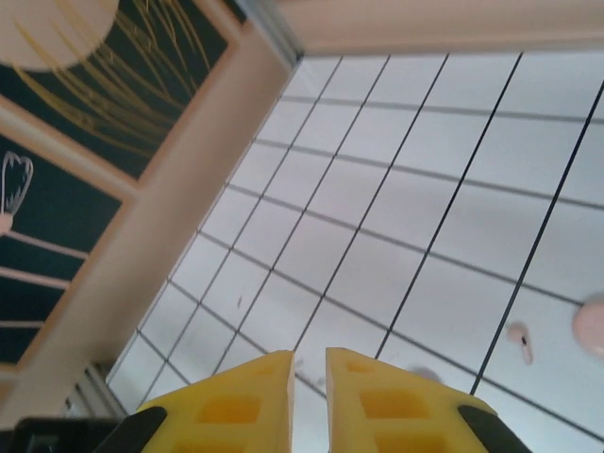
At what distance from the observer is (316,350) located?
45.5cm

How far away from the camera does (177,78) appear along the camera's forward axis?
0.65m

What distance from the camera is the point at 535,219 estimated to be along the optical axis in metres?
0.39

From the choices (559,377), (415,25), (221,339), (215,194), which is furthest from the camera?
(215,194)

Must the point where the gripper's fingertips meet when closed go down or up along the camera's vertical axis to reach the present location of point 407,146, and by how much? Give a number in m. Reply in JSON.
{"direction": "up", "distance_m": 0.150}

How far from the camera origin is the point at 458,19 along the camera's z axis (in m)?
0.53

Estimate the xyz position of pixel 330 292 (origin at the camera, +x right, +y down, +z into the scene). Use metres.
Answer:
(0.037, 0.079, 0.480)

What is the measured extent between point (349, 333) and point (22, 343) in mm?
522

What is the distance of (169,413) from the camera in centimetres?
6.2

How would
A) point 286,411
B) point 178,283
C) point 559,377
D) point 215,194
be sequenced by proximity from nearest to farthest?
point 286,411 → point 559,377 → point 178,283 → point 215,194

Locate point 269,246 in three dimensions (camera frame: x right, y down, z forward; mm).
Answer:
(-49, 25, 570)

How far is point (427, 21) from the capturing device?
1.831ft

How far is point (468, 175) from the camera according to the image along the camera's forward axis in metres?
0.45

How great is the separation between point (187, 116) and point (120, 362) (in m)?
0.45

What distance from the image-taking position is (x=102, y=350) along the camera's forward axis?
26.76 inches

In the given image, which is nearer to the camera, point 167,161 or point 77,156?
point 77,156

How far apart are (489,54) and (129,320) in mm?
741

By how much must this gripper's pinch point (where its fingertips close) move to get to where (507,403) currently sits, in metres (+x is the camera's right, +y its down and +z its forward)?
(0.184, 0.122, 0.241)

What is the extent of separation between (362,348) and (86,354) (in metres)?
0.52

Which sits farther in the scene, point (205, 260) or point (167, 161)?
point (167, 161)

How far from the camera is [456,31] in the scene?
54.5cm

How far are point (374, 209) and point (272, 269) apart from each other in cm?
17.1

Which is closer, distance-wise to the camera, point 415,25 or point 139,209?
point 415,25

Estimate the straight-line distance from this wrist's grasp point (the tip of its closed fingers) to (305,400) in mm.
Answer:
379

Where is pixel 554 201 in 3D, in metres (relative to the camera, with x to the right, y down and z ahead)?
(0.264, -0.030, 0.386)

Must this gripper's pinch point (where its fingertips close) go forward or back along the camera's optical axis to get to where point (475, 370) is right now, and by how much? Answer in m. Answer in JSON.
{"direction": "forward", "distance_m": 0.265}

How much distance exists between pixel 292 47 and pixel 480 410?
32.25 inches
